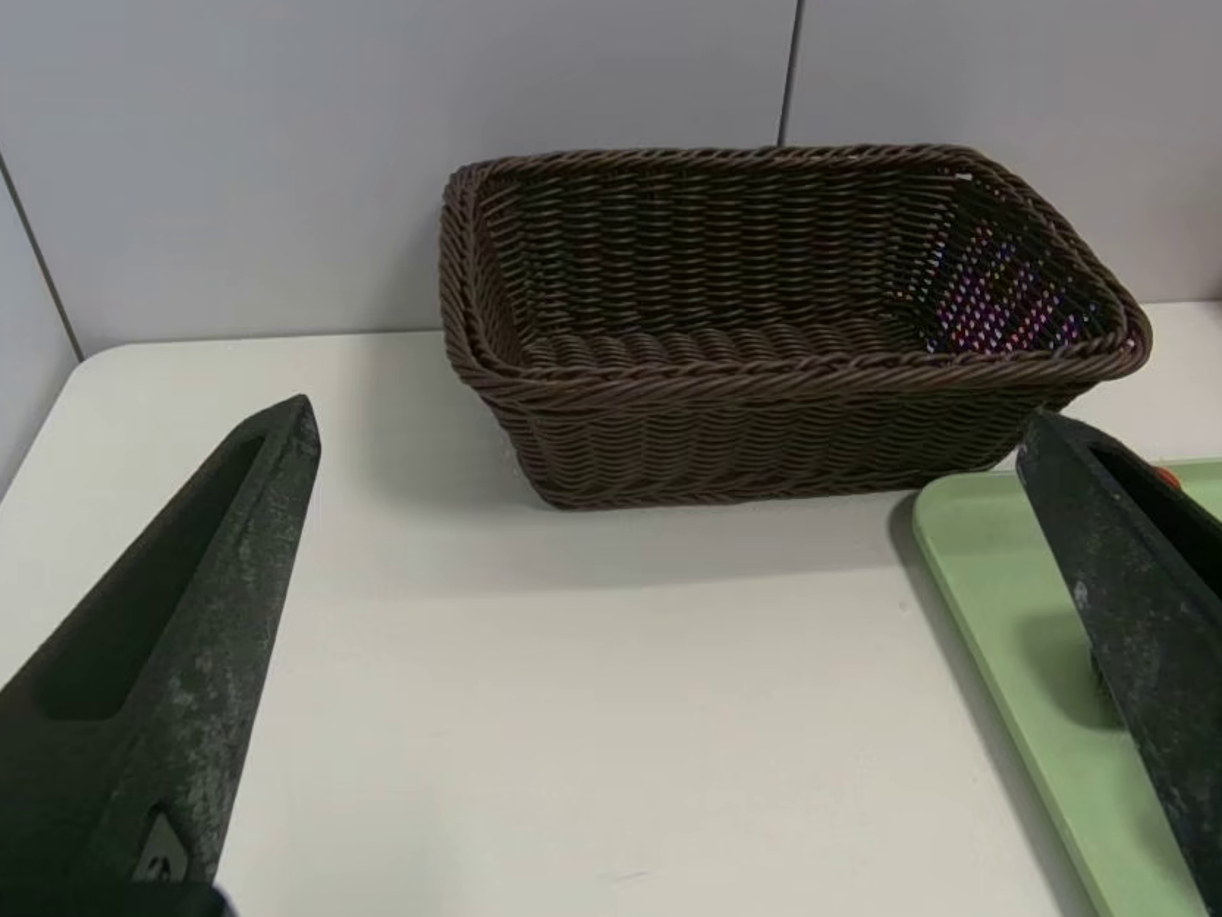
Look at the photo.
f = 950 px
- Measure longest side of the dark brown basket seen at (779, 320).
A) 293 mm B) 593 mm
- A) 293 mm
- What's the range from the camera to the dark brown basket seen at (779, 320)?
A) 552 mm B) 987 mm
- A) 552 mm
